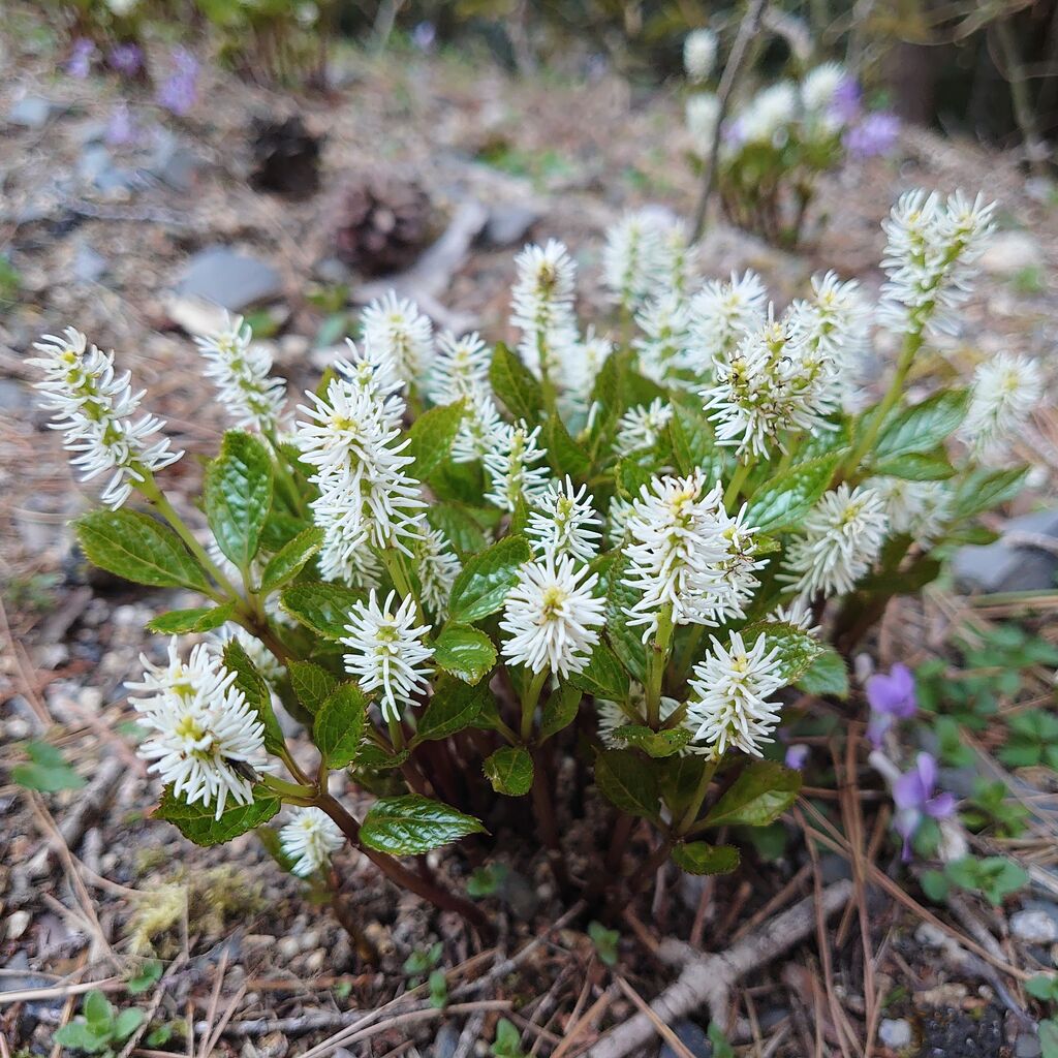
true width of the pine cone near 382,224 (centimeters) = 5
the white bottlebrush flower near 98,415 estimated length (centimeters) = 4
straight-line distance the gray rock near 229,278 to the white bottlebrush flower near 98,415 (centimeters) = 32
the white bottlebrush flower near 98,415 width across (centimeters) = 2
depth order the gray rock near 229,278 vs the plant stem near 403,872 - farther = gray rock
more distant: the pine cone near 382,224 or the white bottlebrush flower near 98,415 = pine cone
